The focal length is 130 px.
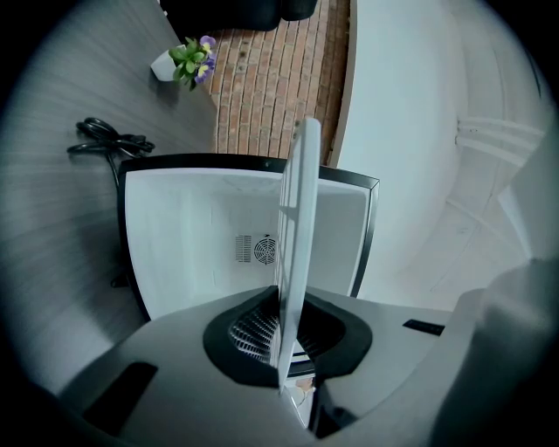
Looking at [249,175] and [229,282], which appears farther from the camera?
[229,282]

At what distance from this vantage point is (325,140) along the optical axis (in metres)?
0.676

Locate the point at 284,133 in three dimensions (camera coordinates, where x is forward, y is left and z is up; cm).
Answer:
(64.2, -2.2, 49.1)

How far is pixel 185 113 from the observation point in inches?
11.77

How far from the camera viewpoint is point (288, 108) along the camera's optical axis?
0.576m

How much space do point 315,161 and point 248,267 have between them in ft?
1.333

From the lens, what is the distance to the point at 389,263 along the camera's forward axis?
1.019 m

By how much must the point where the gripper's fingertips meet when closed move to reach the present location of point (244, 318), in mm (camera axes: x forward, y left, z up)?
(-44, 29, -3)

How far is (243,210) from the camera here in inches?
14.86

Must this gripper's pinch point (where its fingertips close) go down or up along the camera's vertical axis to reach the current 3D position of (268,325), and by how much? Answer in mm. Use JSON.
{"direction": "down", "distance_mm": 28}

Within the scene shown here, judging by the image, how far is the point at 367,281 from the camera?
3.448 ft

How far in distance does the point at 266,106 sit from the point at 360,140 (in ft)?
1.724

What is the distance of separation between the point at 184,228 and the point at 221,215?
0.394ft

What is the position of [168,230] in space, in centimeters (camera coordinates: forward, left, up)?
(27.6, 28.5, -2.2)

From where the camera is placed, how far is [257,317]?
0.251 feet

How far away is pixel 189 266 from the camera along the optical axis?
364 mm

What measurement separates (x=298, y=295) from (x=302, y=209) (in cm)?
5.0

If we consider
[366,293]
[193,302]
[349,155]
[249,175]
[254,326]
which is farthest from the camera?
[366,293]

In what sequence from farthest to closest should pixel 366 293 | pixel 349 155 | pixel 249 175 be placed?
pixel 366 293
pixel 349 155
pixel 249 175

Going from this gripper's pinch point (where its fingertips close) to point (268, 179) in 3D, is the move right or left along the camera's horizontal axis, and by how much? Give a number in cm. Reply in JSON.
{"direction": "left", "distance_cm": 2.5}

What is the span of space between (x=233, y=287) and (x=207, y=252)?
0.150 meters

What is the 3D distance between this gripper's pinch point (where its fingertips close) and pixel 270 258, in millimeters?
309

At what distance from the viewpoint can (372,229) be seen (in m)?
0.205

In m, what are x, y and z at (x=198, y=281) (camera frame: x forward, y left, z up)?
(0.385, 0.277, -0.201)

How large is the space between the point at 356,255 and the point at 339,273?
0.057 metres

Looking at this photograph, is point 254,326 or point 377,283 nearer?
point 254,326

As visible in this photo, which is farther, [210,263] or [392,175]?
[392,175]
